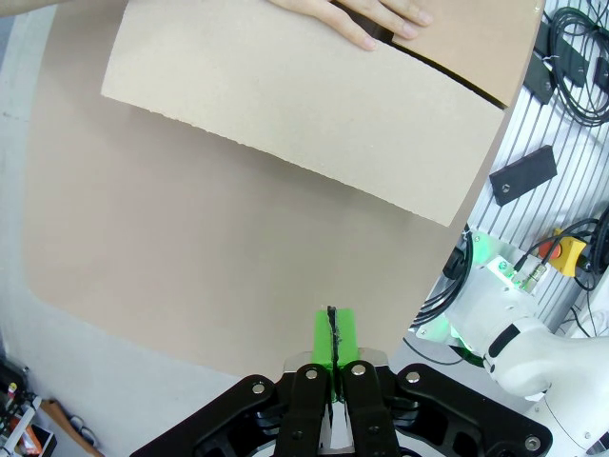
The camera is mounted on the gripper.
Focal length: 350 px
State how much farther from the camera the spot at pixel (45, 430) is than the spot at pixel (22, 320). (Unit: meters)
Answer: about 0.33 meters
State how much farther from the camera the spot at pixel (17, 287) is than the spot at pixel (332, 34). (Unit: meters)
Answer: about 1.19 meters
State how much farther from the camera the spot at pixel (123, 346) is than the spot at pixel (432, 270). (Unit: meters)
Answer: about 1.07 meters
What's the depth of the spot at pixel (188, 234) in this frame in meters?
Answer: about 0.41 meters
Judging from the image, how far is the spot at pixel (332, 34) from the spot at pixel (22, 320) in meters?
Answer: about 2.17 meters
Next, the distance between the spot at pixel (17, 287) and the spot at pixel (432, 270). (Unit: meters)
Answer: about 2.00 meters
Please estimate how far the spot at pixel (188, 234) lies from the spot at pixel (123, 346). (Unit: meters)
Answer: about 1.45 meters
